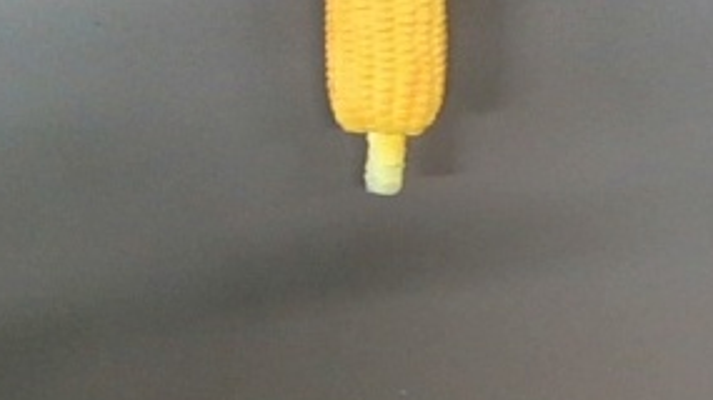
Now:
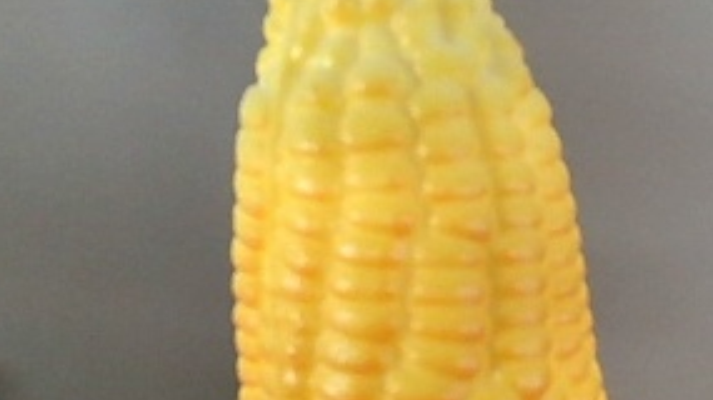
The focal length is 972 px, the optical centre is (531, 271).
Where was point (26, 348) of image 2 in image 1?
out of view
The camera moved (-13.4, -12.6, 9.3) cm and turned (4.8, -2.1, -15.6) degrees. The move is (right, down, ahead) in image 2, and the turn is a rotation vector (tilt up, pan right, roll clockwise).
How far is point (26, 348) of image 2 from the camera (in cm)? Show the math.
In image 1: out of view, so can't triangulate
Depth ≈ 39.3 cm
